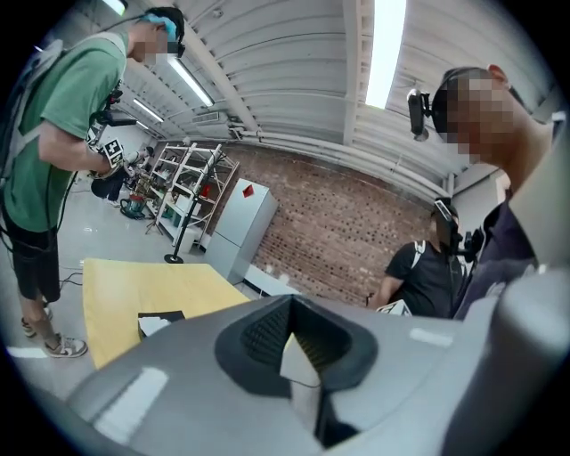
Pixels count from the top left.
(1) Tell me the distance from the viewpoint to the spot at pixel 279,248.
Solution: I'd estimate 7.0 feet.
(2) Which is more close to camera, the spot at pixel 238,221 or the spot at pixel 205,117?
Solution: That's the spot at pixel 238,221.
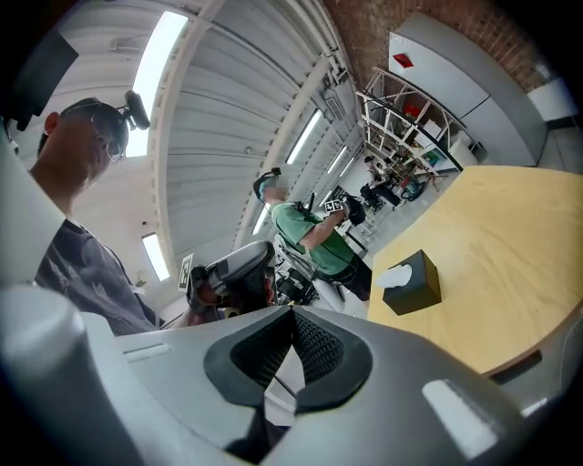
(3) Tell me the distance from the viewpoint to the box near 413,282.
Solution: I'd estimate 0.7 feet.
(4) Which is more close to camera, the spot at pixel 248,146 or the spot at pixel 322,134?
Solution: That's the spot at pixel 248,146.
